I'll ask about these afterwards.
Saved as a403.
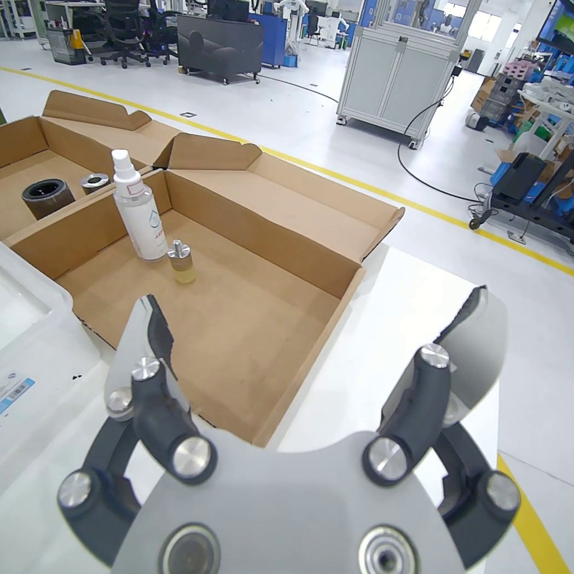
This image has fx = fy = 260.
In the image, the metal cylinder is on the left.
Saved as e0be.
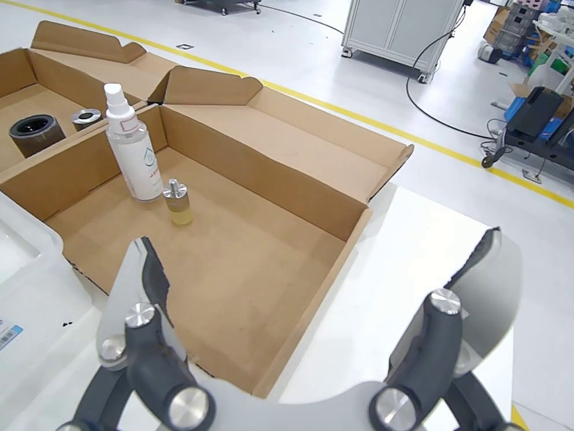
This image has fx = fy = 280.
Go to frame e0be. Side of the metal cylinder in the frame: left.
